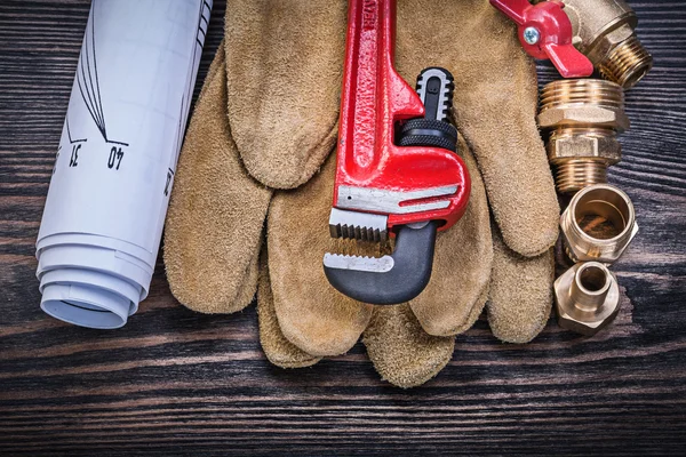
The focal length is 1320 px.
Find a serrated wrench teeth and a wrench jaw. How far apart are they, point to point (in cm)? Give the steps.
Serrated wrench teeth: at (359, 263), depth ≈ 47.8 cm
Wrench jaw: at (387, 269), depth ≈ 47.6 cm
Difference across the image ≈ 1.0 cm
Depth difference = 47.8 - 47.6 = 0.2 cm
Distance = √(difference across the image² + depth difference²) = √(1.0² + 0.2²) = 1.0 cm
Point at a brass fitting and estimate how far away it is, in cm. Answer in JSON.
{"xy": [582, 129], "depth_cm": 51.5}
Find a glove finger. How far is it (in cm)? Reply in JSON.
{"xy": [213, 213], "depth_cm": 51.0}
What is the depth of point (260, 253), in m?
0.52
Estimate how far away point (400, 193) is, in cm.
48.4
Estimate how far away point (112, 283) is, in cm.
49.2
